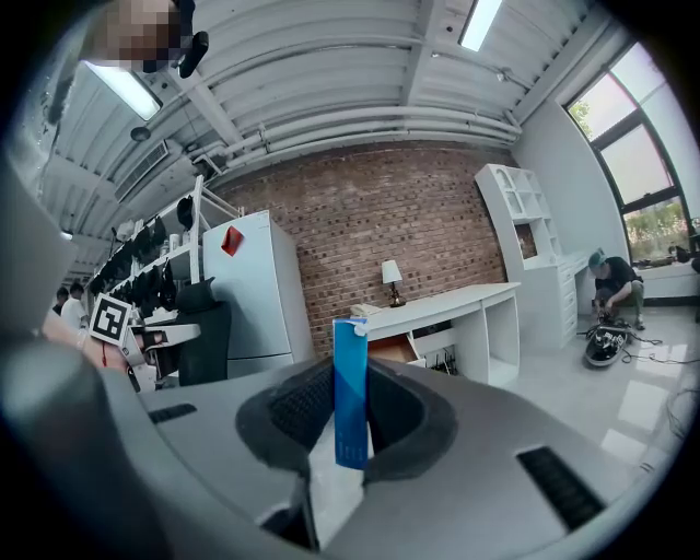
From where the picture was taken, the point at (266, 183) is about 5.0 ft away.
The point at (341, 265) lies at roughly 4.8 ft from the camera.
The camera is separated from the point at (349, 172) by 5.0 ft.
The camera is separated from the point at (214, 178) by 4.6 ft.
The point at (451, 179) is at a depth of 5.0 ft.
The point at (387, 133) appears at a camera distance of 4.6 ft.
Relative to the camera, the point at (325, 190) sits at a depth of 4.9 ft.
